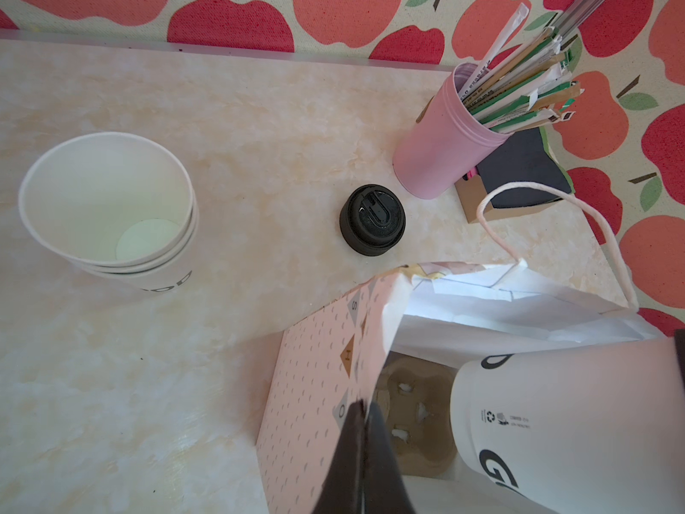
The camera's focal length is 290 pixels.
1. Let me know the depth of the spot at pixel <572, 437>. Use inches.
4.5
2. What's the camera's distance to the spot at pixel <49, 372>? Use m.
0.274
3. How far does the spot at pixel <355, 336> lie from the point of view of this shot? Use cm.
11.9
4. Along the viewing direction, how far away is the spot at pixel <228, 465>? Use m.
0.293
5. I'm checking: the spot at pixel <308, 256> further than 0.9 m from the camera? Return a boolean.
False
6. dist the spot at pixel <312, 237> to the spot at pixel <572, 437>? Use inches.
12.6
